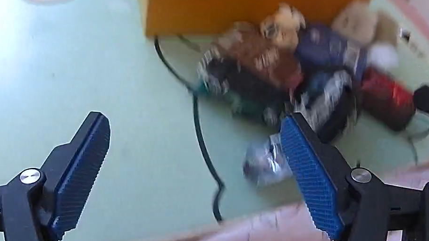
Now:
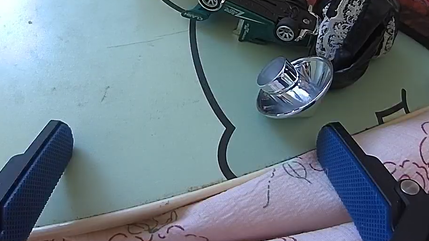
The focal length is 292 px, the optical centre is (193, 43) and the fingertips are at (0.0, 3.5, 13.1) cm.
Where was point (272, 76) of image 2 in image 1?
[257, 152]
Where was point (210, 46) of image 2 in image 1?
[209, 117]
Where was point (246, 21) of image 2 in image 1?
[240, 102]
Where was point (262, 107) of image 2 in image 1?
[248, 174]
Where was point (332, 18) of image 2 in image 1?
[307, 110]
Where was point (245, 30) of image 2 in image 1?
[239, 109]
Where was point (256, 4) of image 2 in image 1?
[250, 91]
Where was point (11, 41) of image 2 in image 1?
[34, 90]
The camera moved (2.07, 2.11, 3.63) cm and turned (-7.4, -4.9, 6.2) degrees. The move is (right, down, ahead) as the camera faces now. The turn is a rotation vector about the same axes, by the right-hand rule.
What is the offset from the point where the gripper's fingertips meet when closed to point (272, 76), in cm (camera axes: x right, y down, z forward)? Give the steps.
In image 1: (257, 152)
Lens distortion: too large to triangulate
Estimated depth ≈ 11.4 cm
Right of the camera = (x - centre x) × depth / focal length = (272 - 193) × 11.4 / 292 = 3.1 cm
Down from the camera = (y - centre y) × depth / focal length = (76 - 43) × 11.4 / 292 = 1.3 cm
From the fingertips = (right, down, depth) - fingertips = (3.1, 1.3, 11.4) - (0.0, 3.5, 13.1) = (3.1, -2.2, -1.7) cm
Between the fingers? no
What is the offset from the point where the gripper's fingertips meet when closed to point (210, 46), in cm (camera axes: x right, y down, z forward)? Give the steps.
In image 1: (209, 117)
Lens distortion: small
Without the rotation = (209, 117) rotated by (7.4, 4.9, -6.2) degrees = (239, 75)
Shift in x = 239 - 210 = 29 px
Pixels from centre = 239 - 193 = 46 px
Depth = (focal length × move right - pixels from centre × move ahead) / shift = (292 × 2.07 - 46 × 3.63) / 29 = (604.44 - 166.98) / 29 = 437.46 / 29 = 15.1 cm
Right of the camera = (x - centre x) × depth / focal length = (210 - 193) × 15.1 / 292 = 0.9 cm
Down from the camera = (y - centre y) × depth / focal length = (46 - 43) × 15.1 / 292 = 0.2 cm
From the fingertips = (right, down, depth) - fingertips = (0.9, 0.2, 15.1) - (0.0, 3.5, 13.1) = (0.9, -3.3, 2.0) cm
Between the fingers? no
